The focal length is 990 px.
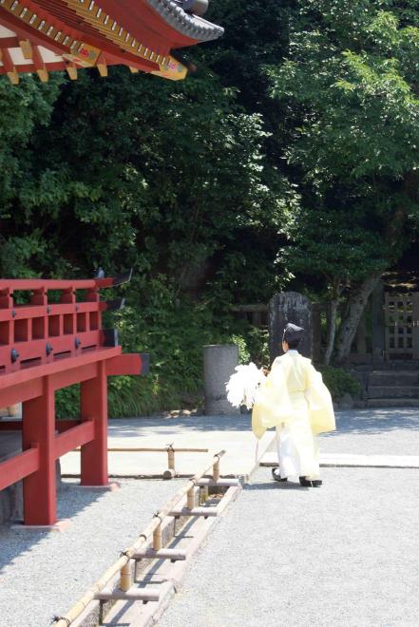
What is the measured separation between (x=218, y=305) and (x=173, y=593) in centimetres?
1352

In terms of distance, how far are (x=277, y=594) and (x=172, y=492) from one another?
3.14m

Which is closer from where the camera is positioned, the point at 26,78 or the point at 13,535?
the point at 13,535

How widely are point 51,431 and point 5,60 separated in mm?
2964

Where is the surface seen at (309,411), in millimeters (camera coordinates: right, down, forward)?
(964, 950, 9555)

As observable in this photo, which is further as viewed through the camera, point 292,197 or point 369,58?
point 292,197

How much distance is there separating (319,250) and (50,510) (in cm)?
1099

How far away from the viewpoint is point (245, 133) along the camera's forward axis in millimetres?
18656

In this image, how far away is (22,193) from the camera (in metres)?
16.0

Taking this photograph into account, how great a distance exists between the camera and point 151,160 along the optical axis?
19031 millimetres

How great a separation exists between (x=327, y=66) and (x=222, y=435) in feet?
24.0

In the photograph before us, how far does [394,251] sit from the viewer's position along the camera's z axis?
63.2 ft

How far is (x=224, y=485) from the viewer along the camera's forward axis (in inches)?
356

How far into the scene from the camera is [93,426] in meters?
8.87

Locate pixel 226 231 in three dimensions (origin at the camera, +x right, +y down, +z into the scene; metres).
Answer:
(0.33, -1.58, 19.00)

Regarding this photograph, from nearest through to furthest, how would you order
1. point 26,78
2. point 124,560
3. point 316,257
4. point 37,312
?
1. point 124,560
2. point 37,312
3. point 26,78
4. point 316,257

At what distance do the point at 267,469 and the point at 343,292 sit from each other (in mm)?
10219

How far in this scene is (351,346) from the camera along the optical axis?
65.1 ft

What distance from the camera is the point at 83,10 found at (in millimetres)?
6809

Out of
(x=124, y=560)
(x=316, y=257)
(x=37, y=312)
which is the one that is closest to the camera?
(x=124, y=560)

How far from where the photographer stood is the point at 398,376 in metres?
18.5

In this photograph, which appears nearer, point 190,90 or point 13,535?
point 13,535

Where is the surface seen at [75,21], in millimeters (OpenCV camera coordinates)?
(-970, -2114, 7156)
